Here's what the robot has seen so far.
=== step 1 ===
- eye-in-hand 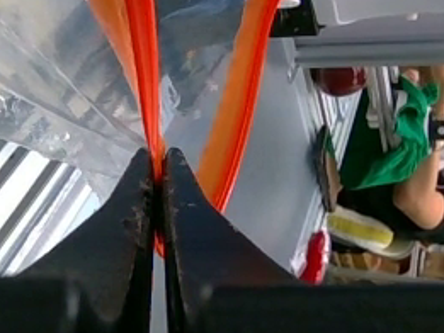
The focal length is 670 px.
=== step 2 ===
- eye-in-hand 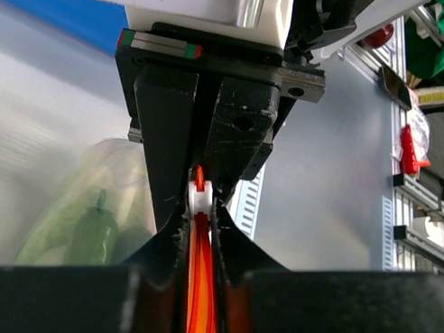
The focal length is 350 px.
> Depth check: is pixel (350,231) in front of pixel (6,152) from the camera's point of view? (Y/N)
N
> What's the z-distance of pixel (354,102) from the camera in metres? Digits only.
0.791
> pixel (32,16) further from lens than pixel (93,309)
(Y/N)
Y
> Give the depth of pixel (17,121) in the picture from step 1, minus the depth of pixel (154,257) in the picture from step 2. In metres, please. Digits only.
0.328
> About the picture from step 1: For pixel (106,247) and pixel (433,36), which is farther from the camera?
pixel (433,36)
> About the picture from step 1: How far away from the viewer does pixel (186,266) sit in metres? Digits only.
0.085
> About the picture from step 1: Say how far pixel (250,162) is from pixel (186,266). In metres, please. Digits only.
0.712
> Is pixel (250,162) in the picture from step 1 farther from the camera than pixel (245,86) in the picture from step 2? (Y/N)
Y
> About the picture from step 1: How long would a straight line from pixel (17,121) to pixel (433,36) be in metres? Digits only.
0.620
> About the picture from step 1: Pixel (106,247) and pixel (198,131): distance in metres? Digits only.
0.572
